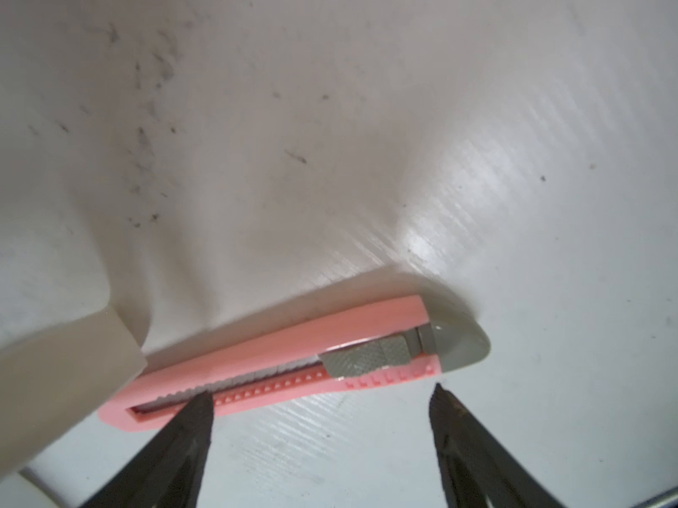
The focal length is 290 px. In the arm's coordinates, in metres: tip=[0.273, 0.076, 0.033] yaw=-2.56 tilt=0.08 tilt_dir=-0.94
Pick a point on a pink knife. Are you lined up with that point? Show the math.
Pink knife: at (278, 365)
Spot straight below the gripper: (318, 379)
Error right in the image ~ -0.016 m
Error up in the image ~ 0.002 m
Image right, in the arm's axes = (cos(yaw), sin(yaw)) = (cos(-2.56), sin(-2.56)) = (-0.836, -0.549)
Image up, in the arm's axes = (-sin(yaw), cos(yaw)) = (0.549, -0.836)
Move = error right * image right + error up * image up = -0.016 * (-0.836, -0.549) + 0.002 * (0.549, -0.836) = (0.014, 0.007) m
Goal = tip + move = (0.273, 0.076) + (0.014, 0.007) = (0.287, 0.083) m
Length of the move = sqrt(0.014**2 + 0.007**2) = 0.016 m
Lined up (within 0.02 m)? 0.016 < 0.02, so yes
